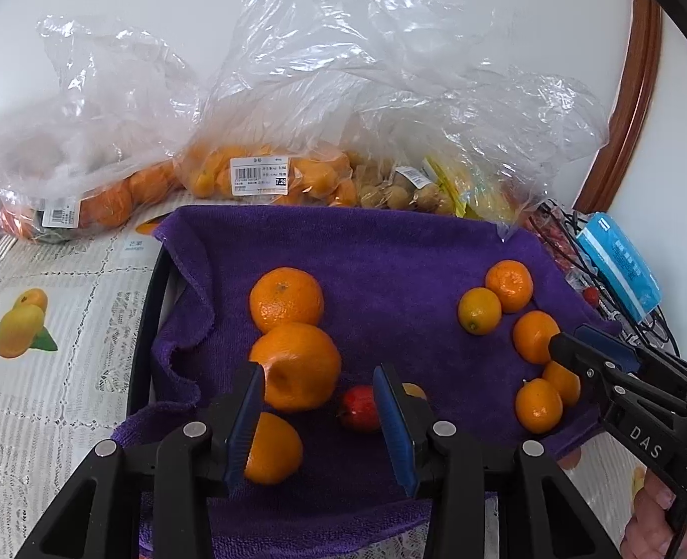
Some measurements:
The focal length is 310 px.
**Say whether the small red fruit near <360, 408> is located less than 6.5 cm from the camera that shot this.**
no

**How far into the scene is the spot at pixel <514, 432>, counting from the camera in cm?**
Measured from the camera, the spot at pixel <514, 432> is 16.0 cm away.

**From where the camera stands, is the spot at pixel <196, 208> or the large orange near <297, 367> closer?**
In the comparison between the spot at pixel <196, 208> and the large orange near <297, 367>, the closer to the camera is the large orange near <297, 367>.

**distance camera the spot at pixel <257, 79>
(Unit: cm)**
The spot at pixel <257, 79> lies at roughly 13.1 cm from the camera.

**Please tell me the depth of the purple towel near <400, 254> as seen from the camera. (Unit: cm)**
The distance from the camera to the purple towel near <400, 254> is 26.3 cm.

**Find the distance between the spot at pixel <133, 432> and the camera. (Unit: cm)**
In this image, the depth of the spot at pixel <133, 432> is roughly 9.1 cm.

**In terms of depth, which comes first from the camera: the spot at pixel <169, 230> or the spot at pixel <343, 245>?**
Of the spot at pixel <169, 230> and the spot at pixel <343, 245>, the lower depth value goes to the spot at pixel <169, 230>.

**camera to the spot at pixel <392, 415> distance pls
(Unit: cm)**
The distance from the camera to the spot at pixel <392, 415> comes out to 8.5 cm.

